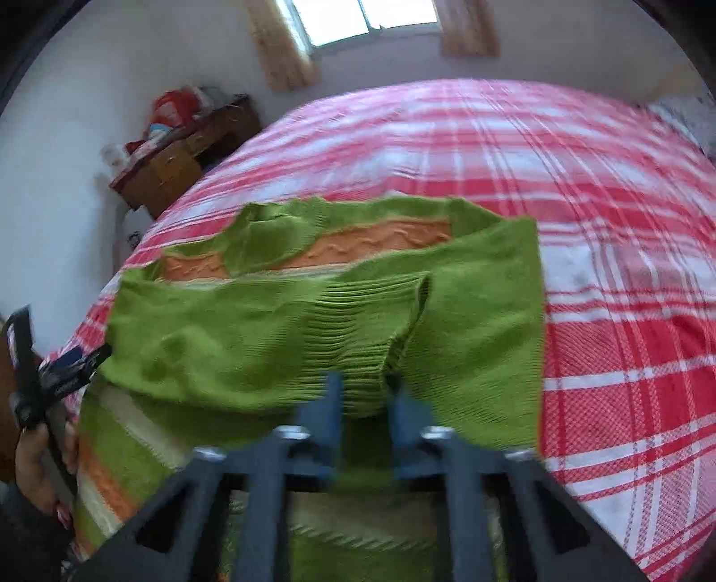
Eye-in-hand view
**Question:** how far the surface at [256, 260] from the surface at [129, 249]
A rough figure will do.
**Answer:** Roughly 191 centimeters.

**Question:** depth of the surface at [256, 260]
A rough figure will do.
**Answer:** Roughly 21 centimeters.

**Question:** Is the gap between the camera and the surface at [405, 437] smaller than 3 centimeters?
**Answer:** No.

